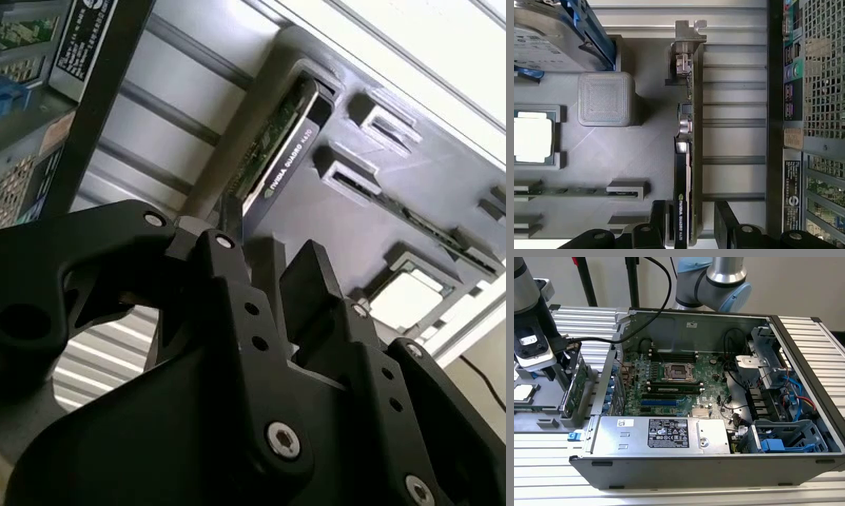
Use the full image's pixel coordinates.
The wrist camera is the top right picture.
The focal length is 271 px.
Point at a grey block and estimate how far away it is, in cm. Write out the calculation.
Position in the image: (606, 98)
Edge pixels: (577, 99), (634, 99)
Size in pixels = 634 - 577 = 57 px
True size ≈ 3.0 cm
Depth = focal length * true size / size in pixels = 271 * 3.0 / 57 = 14.3 cm
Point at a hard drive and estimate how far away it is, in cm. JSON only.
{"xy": [521, 34], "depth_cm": 17.0}
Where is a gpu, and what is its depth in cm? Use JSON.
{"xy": [685, 164], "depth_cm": 20.6}
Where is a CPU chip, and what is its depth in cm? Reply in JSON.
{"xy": [531, 139], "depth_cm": 26.3}
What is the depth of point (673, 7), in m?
0.285
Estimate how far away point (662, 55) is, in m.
0.279
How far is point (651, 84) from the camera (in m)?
0.279
